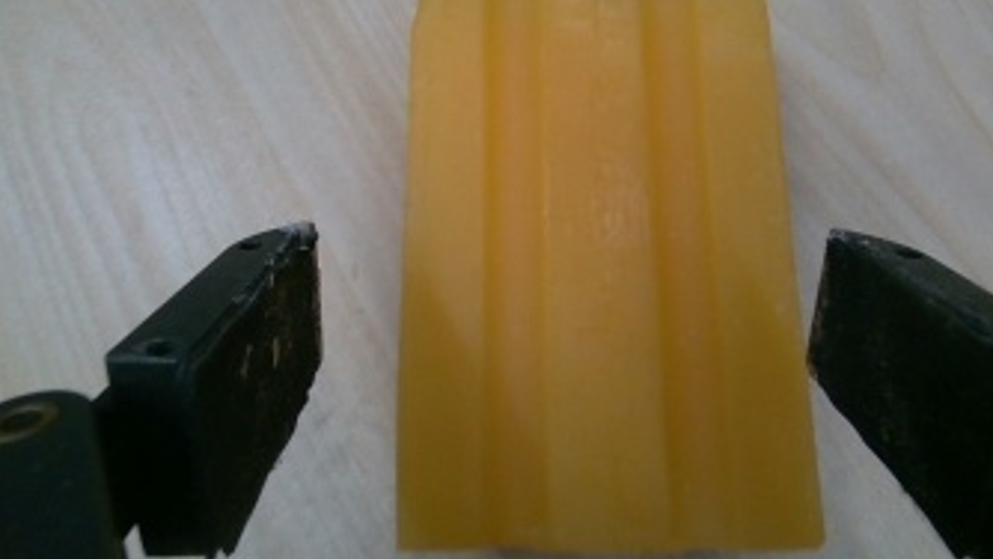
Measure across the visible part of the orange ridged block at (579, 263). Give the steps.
True size: about 7.1 cm
Opposite edges: (405, 263), (792, 263)
Size in pixels = 792 - 405 = 387 px
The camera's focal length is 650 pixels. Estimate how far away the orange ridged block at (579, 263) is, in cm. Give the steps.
Distance = focal length * true size / size in pixels = 650 * 7.1 / 387 = 11.9 cm
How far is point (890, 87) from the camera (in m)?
0.16
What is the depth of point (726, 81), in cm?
12.6
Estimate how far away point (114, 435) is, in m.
0.06
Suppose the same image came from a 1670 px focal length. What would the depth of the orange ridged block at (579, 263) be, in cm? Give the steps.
Distance = focal length * true size / size in pixels = 1670 * 7.1 / 387 = 30.6 cm
